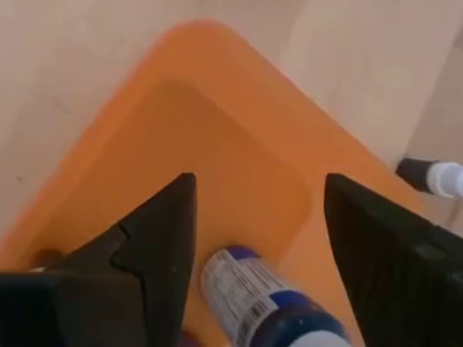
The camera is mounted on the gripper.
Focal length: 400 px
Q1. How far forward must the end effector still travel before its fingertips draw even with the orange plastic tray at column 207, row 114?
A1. Around 9.1 centimeters

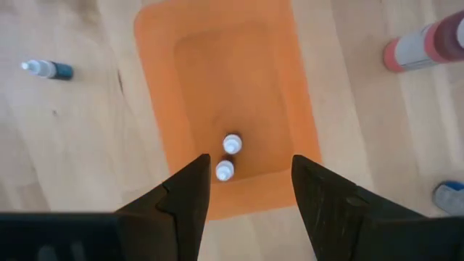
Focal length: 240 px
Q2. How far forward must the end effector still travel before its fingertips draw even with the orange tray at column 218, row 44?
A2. Around 16.9 centimeters

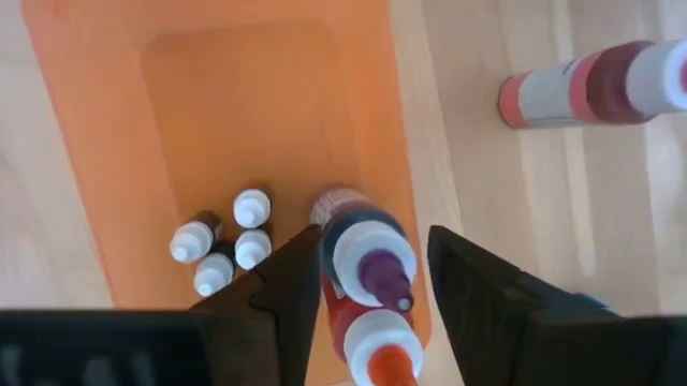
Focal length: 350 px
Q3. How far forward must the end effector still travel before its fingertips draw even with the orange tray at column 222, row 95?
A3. Around 10.1 centimeters

